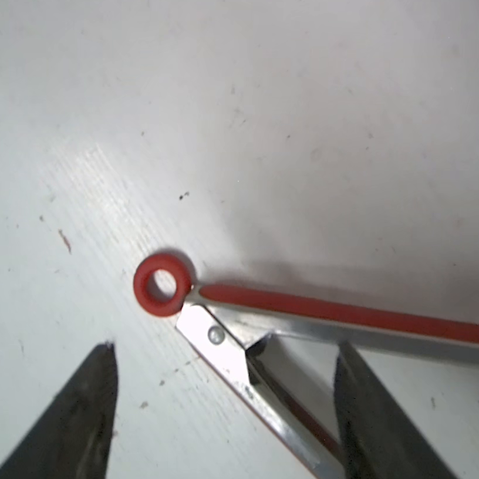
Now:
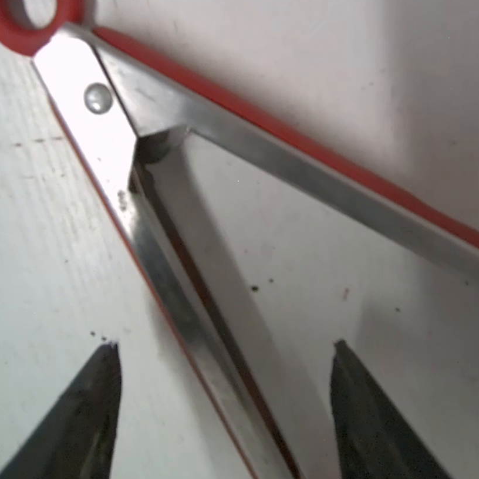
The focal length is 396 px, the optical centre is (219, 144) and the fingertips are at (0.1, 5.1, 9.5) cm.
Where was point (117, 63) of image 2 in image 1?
[220, 310]
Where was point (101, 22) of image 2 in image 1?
[201, 279]
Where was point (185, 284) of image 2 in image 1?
[305, 435]
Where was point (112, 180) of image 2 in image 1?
[239, 381]
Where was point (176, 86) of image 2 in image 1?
[256, 311]
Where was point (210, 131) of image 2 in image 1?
[285, 331]
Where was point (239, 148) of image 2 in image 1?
[306, 335]
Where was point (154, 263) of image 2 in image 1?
[281, 427]
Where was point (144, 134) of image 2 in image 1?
[247, 347]
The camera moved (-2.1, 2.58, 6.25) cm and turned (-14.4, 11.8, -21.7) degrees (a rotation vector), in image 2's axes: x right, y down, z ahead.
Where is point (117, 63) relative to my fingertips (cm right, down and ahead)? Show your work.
Match in image 1: (220, 310)
Lens distortion: small, but non-square pixels can throw off triangulation
Depth by eye ≈ 8.4 cm
Right of the camera = (x − centre x) × depth / focal length = (117 − 219) × 8.4 / 396 = -2.2 cm
Down from the camera = (y − centre y) × depth / focal length = (63 − 144) × 8.4 / 396 = -1.7 cm
Offset = (right, down, depth) − fingertips = (-2.2, -1.7, 8.4) − (0.1, 5.1, 9.5) = (-2.3, -6.8, -1.1) cm
Between the fingers? no
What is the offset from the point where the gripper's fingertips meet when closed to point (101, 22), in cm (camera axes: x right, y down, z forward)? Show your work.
Match in image 1: (201, 279)
Lens distortion: small, but non-square pixels can throw off triangulation
Depth by eye ≈ 9.5 cm
Right of the camera = (x − centre x) × depth / focal length = (101 − 219) × 9.5 / 396 = -2.8 cm
Down from the camera = (y − centre y) × depth / focal length = (22 − 144) × 9.5 / 396 = -2.9 cm
Offset = (right, down, depth) − fingertips = (-2.8, -2.9, 9.5) − (0.1, 5.1, 9.5) = (-2.9, -8.0, 0.0) cm
Between the fingers? no
